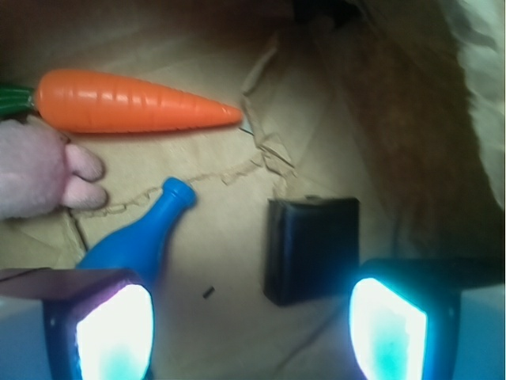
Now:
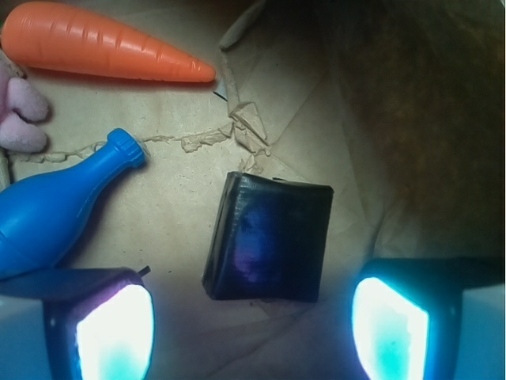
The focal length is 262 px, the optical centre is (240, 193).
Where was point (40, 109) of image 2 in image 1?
[98, 169]
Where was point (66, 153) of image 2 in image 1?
[124, 204]
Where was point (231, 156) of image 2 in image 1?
[264, 181]
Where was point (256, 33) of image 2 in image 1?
[268, 71]
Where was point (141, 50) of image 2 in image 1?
[179, 105]
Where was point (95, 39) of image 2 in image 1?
[139, 103]
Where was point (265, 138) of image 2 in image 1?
[290, 161]
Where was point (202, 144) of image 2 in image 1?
[238, 175]
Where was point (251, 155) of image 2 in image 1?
[282, 178]
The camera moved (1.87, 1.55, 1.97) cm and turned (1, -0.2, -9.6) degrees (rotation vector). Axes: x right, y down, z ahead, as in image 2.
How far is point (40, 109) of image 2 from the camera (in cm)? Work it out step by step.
Match in image 1: (98, 169)
Lens distortion: too large to triangulate
Estimated depth ≈ 10.5 cm
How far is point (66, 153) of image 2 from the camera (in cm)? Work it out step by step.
Match in image 1: (124, 204)
Lens distortion: too large to triangulate
Estimated depth ≈ 11.2 cm
